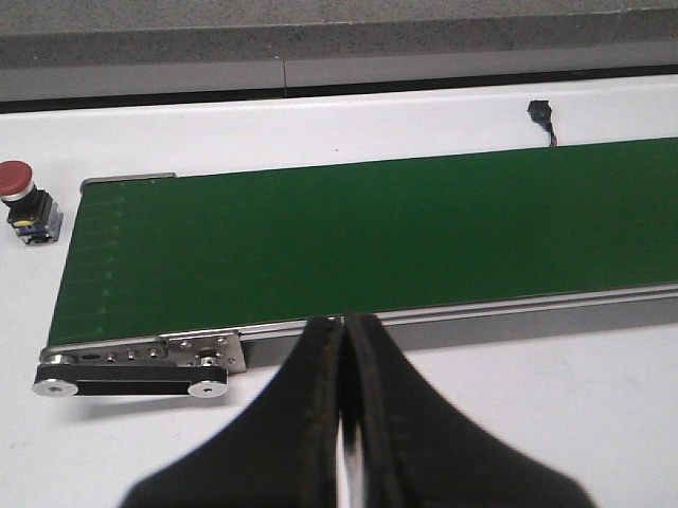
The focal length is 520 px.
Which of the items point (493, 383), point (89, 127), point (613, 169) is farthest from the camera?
point (89, 127)

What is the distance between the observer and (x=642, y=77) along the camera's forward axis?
64.9 cm

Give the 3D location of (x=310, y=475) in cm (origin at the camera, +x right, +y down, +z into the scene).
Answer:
(-0.3, 2.9, 6.1)

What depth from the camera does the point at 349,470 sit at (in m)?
0.11

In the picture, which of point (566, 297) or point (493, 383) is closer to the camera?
point (566, 297)

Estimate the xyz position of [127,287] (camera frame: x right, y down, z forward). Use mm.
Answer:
(-154, 41, 379)

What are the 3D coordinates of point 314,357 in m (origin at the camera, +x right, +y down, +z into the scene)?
(-0.005, 0.024, 0.098)

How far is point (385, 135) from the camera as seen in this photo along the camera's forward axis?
1.896ft

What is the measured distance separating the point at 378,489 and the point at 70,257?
38.7cm

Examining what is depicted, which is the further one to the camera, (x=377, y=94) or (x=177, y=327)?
(x=377, y=94)

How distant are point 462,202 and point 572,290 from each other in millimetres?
108

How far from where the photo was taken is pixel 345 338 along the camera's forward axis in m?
0.11

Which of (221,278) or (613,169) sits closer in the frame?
(221,278)

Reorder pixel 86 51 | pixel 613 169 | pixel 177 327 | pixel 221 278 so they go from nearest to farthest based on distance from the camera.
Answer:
pixel 177 327
pixel 221 278
pixel 613 169
pixel 86 51

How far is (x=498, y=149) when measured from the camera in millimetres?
569

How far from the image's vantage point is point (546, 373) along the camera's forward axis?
1.368ft

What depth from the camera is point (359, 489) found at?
0.301 ft

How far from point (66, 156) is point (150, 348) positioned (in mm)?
298

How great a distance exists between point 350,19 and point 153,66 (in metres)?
0.22

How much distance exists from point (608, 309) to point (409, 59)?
337mm

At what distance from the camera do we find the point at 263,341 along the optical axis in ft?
1.41

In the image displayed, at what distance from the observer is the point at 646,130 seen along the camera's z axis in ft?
1.94

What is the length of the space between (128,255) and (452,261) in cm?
24.6
